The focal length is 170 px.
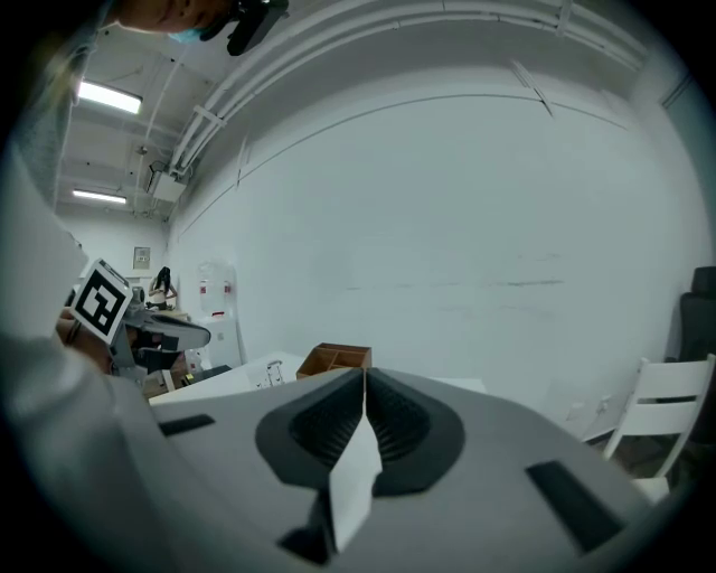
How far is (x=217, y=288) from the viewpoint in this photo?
46.03 inches

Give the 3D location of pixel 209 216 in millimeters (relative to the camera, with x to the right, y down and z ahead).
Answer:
(-1854, -840, 1570)

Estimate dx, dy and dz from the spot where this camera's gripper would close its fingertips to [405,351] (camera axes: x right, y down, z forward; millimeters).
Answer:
(212, 257, 635)

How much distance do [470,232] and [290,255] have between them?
97.9 cm

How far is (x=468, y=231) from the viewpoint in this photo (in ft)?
2.072

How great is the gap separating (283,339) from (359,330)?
568 millimetres

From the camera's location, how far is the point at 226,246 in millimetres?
1345

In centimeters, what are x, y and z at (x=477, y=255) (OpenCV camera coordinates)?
(48.2, -12.3, 62.0)

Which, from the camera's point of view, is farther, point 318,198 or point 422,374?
point 318,198

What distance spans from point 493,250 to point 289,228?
1.116 meters

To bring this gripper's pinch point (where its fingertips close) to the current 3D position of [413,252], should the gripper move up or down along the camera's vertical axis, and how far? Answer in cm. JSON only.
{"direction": "up", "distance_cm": 19.9}

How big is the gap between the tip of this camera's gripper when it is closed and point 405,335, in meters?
0.690

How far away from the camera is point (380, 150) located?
767 mm

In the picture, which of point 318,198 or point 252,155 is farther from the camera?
point 252,155

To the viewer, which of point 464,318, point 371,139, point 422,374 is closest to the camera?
point 464,318

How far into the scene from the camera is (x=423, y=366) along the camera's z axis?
70.9cm

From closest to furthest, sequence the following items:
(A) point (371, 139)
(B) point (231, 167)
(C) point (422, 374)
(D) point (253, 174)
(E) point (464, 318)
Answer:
(E) point (464, 318) < (C) point (422, 374) < (A) point (371, 139) < (D) point (253, 174) < (B) point (231, 167)

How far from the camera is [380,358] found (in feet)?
2.581

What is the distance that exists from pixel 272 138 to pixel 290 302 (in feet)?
4.900

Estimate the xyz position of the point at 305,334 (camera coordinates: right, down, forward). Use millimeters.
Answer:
(-330, 291, 959)

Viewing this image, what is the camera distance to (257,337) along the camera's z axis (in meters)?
1.154

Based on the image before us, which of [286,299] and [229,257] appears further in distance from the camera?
[229,257]

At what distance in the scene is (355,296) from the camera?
833 mm

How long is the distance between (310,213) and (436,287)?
2.632ft

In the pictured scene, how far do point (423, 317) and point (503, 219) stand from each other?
0.555 metres

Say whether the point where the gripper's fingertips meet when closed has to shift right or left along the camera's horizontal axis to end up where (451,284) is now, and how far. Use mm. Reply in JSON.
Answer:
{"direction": "right", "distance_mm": 386}

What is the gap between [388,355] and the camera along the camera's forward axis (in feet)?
2.533
